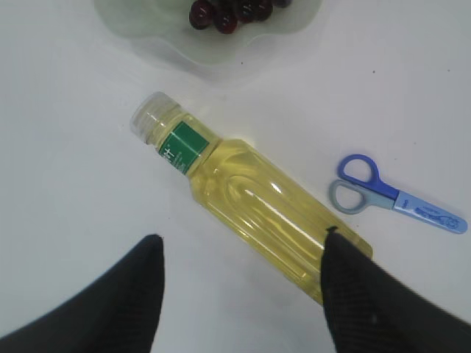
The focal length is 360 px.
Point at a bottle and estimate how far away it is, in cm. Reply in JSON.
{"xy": [243, 189], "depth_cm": 26.0}
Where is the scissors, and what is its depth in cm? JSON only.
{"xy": [378, 194], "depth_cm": 31.5}
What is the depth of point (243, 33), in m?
0.318
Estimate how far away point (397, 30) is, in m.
0.319
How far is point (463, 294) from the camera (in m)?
0.323
